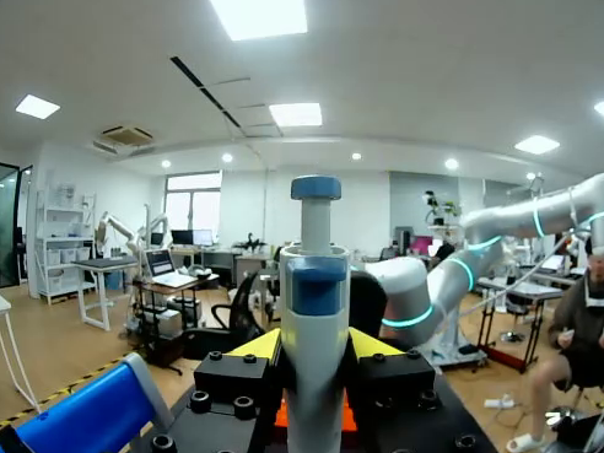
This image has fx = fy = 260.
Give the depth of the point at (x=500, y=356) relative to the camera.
Roughly 5 ft
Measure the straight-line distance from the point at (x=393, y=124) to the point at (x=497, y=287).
Roughly 8 ft
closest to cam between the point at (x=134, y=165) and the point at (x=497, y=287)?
The point at (x=497, y=287)
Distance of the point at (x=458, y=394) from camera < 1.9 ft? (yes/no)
No
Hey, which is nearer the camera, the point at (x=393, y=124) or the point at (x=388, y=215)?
The point at (x=393, y=124)
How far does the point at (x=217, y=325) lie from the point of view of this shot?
Roughly 10 ft
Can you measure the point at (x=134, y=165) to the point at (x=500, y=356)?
Roughly 22 ft
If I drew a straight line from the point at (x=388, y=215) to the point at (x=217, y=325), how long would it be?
Roughly 13 ft
